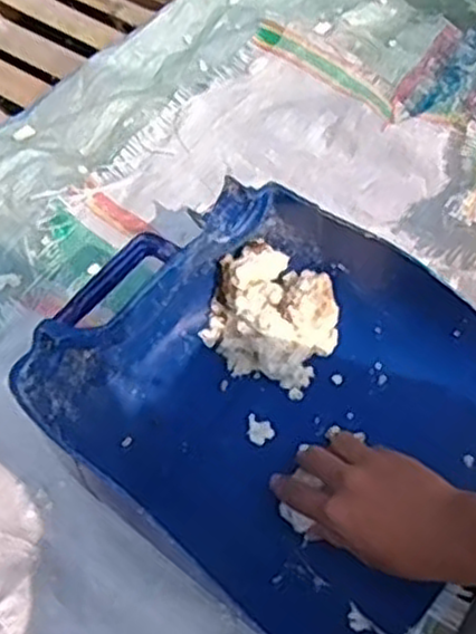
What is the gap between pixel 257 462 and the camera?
693 mm

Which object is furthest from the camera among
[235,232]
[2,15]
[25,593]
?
[2,15]

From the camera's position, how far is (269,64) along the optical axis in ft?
3.154

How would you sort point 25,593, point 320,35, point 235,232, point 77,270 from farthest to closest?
1. point 320,35
2. point 77,270
3. point 235,232
4. point 25,593

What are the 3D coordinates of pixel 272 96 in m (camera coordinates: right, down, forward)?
(0.039, -0.252, 0.939)

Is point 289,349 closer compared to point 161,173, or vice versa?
point 289,349

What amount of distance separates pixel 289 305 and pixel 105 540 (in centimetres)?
25.0

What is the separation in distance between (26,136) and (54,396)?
37.7 cm

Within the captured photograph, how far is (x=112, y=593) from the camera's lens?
65.3 cm

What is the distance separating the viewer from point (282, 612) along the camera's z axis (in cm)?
62.3

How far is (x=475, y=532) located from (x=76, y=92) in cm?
67.6

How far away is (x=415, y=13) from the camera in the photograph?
3.111 feet

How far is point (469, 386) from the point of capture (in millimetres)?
672

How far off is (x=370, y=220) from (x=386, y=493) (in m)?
0.343

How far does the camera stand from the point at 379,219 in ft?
2.710

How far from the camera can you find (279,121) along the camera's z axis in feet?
2.975

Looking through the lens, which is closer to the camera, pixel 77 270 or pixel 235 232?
pixel 235 232

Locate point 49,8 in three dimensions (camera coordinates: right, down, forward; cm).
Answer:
(-24.0, -39.5, 106.5)

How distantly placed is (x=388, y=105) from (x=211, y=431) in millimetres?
424

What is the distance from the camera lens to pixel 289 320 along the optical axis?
71.9 centimetres

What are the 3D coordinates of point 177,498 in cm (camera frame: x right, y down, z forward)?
(-5.0, 14.9, 67.9)

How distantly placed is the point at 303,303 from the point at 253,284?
0.169 feet

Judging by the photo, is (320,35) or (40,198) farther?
(320,35)
